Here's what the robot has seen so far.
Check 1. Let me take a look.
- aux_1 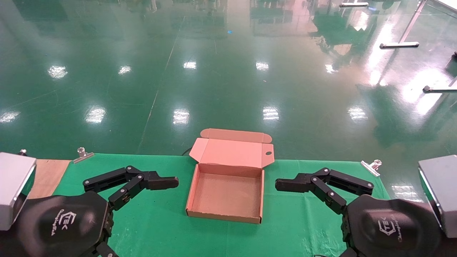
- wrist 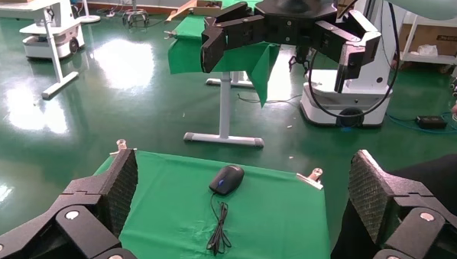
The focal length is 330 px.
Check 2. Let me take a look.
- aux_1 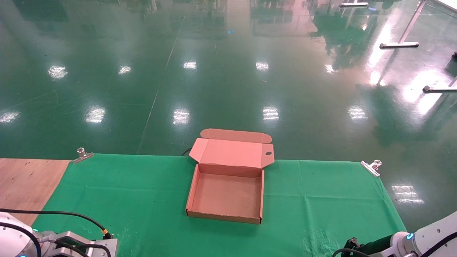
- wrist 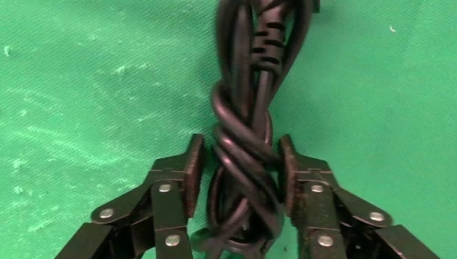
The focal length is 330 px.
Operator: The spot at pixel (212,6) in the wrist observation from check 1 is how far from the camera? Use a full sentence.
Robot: From where the picture was taken, the spot at pixel (212,6) in the wrist observation from check 1 is about 2.47 m away.
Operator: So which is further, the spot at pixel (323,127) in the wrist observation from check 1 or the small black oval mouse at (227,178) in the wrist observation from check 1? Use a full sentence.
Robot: In terms of distance to the camera, between the spot at pixel (323,127) in the wrist observation from check 1 and the small black oval mouse at (227,178) in the wrist observation from check 1 the larger belongs to the spot at pixel (323,127) in the wrist observation from check 1.
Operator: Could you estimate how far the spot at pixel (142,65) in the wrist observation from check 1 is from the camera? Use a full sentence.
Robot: The spot at pixel (142,65) in the wrist observation from check 1 appears at a camera distance of 3.75 m.
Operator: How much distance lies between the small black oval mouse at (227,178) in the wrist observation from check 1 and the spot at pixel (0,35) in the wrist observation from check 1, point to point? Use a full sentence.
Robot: The distance from the small black oval mouse at (227,178) in the wrist observation from check 1 to the spot at pixel (0,35) in the wrist observation from check 1 is 4.99 m.
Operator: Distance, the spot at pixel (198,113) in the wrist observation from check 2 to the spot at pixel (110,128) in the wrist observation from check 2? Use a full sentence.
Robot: The direct distance between the spot at pixel (198,113) in the wrist observation from check 2 and the spot at pixel (110,128) in the wrist observation from check 2 works out to 0.04 m.
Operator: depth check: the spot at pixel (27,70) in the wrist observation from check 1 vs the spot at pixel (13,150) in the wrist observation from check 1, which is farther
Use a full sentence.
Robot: Of the spot at pixel (27,70) in the wrist observation from check 1 and the spot at pixel (13,150) in the wrist observation from check 1, the more remote from the camera is the spot at pixel (27,70) in the wrist observation from check 1.
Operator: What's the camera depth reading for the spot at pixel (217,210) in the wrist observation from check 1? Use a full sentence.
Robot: The distance from the camera to the spot at pixel (217,210) in the wrist observation from check 1 is 0.77 m.
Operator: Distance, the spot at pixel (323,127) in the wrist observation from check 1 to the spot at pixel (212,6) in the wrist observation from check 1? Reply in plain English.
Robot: Straight-line distance, the spot at pixel (323,127) in the wrist observation from check 1 to the spot at pixel (212,6) in the wrist observation from check 1: 1.25 m.
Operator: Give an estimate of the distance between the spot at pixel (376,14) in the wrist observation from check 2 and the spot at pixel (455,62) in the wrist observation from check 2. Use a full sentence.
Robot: Measured in 3D, the distance from the spot at pixel (376,14) in the wrist observation from check 2 to the spot at pixel (455,62) in the wrist observation from check 2 is 0.05 m.
